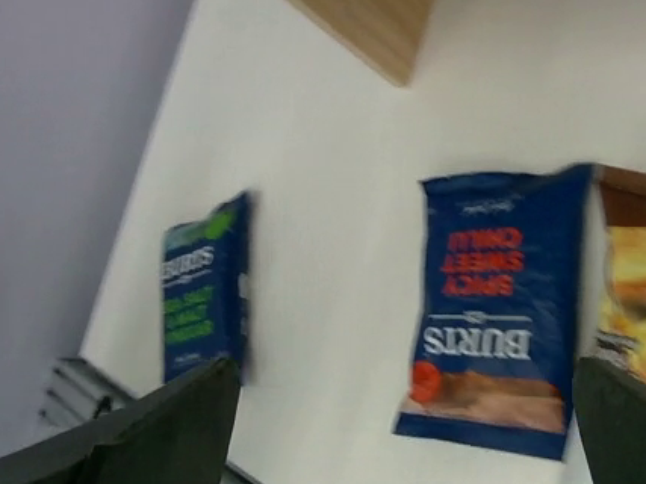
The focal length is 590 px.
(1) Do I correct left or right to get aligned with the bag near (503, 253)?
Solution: Right for the bag near (503, 253).
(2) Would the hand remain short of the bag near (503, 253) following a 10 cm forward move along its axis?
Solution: Yes.
